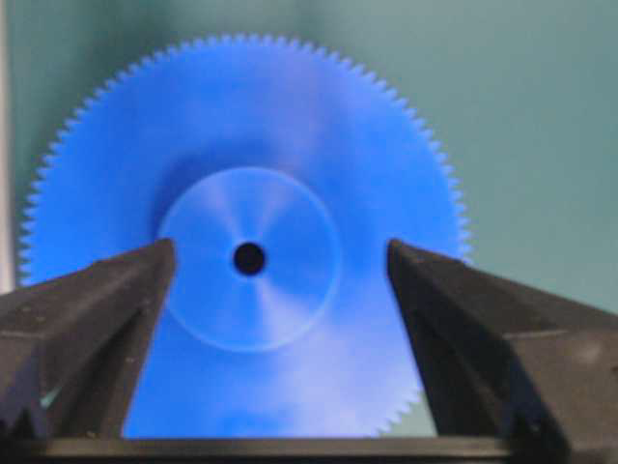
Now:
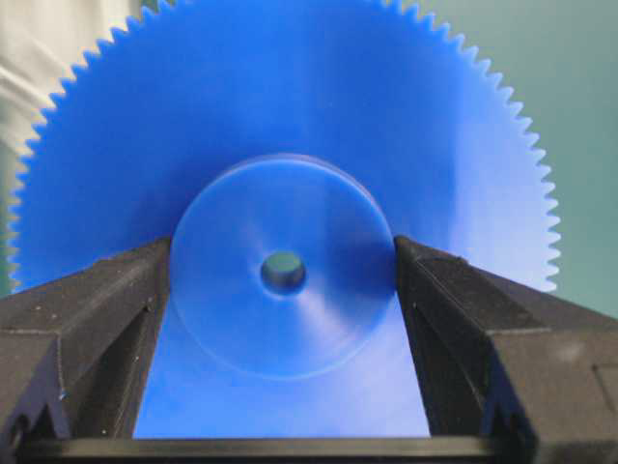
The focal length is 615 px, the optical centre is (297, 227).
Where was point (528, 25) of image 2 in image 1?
out of view
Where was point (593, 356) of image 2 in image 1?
on the gripper
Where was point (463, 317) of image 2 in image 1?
on the gripper
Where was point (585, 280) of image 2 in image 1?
[570, 111]
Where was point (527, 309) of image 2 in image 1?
on the gripper
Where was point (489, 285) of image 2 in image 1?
on the gripper
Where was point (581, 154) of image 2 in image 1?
out of view
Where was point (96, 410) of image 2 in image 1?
on the gripper
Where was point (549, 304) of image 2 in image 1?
on the gripper
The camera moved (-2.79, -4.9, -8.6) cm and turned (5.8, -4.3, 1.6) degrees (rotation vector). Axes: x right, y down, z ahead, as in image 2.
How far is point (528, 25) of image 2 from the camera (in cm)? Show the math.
Same point in image 1: out of view, so can't triangulate
Estimated depth ≈ 30.9 cm
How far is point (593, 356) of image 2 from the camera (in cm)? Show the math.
Same point in image 1: it moves with the camera, so can't triangulate
Estimated depth ≈ 8.3 cm
